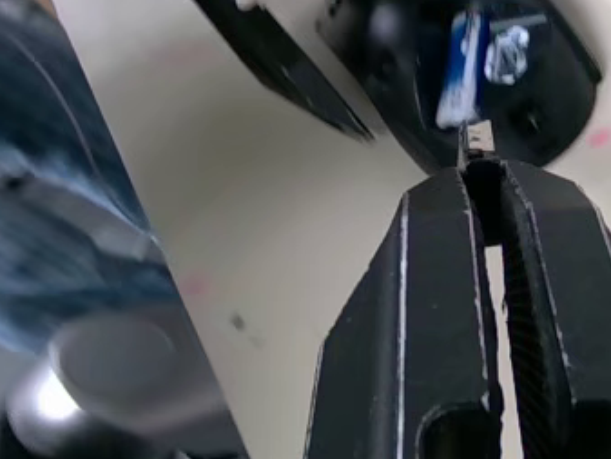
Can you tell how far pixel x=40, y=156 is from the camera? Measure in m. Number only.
1.009
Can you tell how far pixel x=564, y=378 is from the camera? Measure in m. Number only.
0.060
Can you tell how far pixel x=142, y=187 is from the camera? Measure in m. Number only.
0.278
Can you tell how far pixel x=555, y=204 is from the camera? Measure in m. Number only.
0.076
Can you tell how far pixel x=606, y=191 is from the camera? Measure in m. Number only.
0.174
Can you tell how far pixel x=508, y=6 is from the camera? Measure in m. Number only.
0.186
